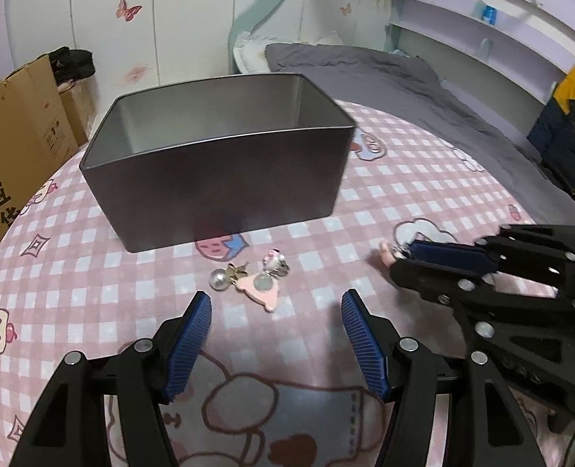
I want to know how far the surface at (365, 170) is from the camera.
8.2 inches
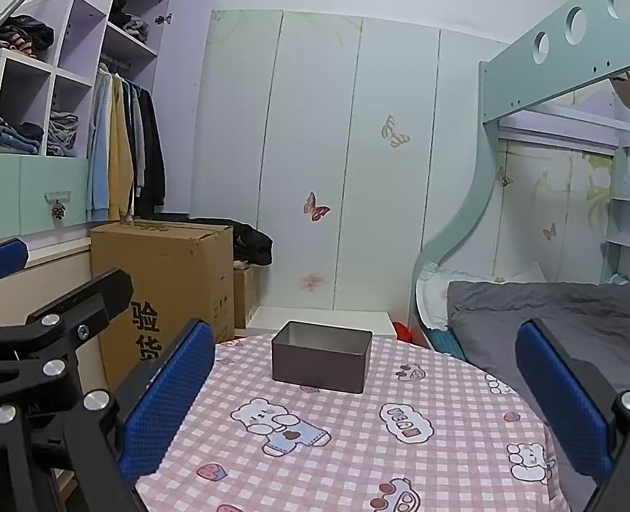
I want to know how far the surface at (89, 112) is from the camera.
46.2 inches
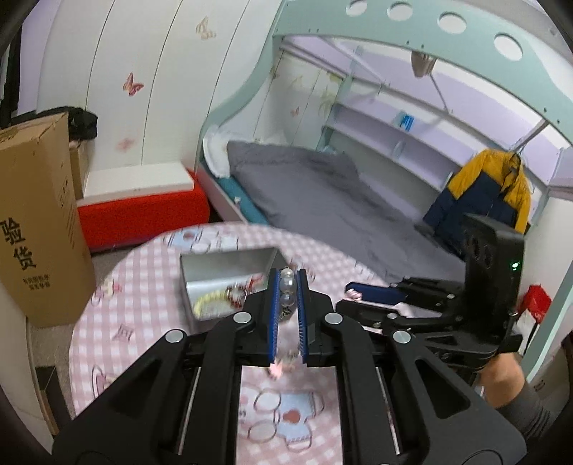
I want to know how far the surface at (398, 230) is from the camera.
44.6 inches
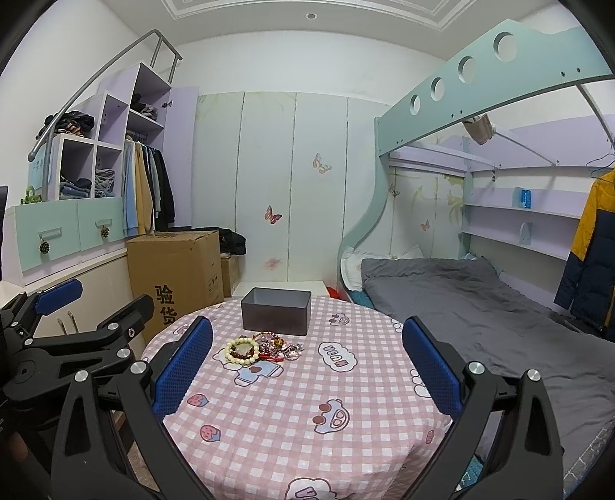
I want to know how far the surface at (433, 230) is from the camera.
70.2 inches
